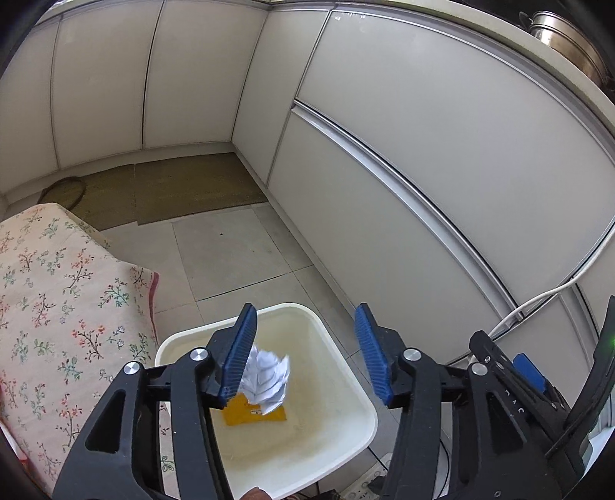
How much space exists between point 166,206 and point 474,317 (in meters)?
0.89

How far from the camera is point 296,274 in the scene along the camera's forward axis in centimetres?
70.1

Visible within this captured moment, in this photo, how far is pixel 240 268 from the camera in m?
0.65

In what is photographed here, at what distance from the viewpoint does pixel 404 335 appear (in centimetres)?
46.4

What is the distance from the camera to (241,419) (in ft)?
1.21

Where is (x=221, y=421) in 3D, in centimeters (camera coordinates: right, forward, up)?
(-16.3, 34.5, -32.3)

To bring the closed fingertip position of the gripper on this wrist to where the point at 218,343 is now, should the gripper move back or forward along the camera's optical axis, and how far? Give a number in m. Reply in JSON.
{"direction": "back", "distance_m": 0.045}

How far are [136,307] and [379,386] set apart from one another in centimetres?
32.2

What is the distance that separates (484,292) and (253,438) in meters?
0.50

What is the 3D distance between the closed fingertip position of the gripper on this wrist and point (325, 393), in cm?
26.9

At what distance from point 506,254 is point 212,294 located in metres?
0.63

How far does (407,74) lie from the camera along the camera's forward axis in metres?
0.31

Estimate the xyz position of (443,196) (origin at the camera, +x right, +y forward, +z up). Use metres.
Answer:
(0.225, 0.341, 0.091)

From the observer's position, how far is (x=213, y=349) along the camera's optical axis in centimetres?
8.2

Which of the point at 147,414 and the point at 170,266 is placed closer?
the point at 147,414

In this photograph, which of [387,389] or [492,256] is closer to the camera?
[387,389]

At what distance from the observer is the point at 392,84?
1.132 feet

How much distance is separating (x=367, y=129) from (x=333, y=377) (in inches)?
17.56

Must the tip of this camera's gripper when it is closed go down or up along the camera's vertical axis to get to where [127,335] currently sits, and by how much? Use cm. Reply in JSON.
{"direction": "down", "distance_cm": 6.4}

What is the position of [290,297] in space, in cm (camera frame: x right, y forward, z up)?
(-4.7, 64.1, -12.6)

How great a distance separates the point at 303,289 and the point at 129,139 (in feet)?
2.85

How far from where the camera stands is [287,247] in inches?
29.99

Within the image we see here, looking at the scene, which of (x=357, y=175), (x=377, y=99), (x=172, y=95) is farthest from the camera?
(x=172, y=95)

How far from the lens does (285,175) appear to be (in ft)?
2.25

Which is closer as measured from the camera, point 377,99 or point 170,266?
point 377,99

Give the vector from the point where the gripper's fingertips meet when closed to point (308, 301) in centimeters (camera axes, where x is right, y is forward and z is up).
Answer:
(0.3, 52.3, -10.4)

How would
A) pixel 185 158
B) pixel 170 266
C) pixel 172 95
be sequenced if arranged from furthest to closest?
pixel 185 158
pixel 172 95
pixel 170 266
